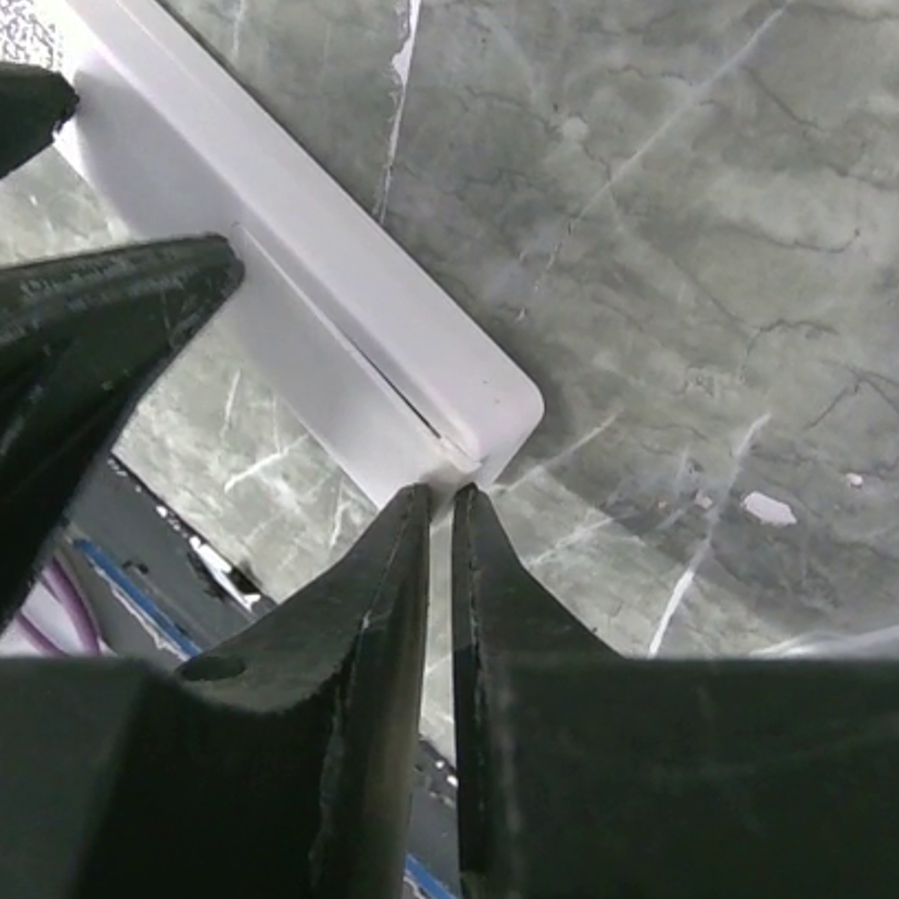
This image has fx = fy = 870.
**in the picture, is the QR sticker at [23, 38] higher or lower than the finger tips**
higher

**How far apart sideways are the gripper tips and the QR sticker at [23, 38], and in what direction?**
left by 0.085 m

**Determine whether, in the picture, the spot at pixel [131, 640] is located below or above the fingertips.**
below

